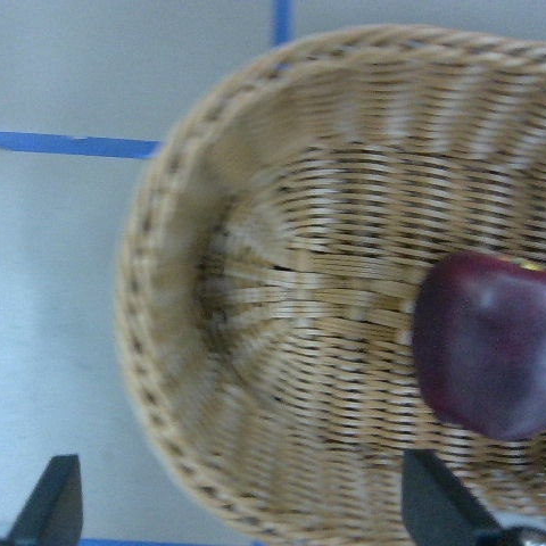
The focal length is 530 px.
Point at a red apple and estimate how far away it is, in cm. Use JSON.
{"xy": [486, 329], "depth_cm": 24.0}
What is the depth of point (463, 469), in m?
0.29
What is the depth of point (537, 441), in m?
0.30
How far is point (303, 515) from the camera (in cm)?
24.7
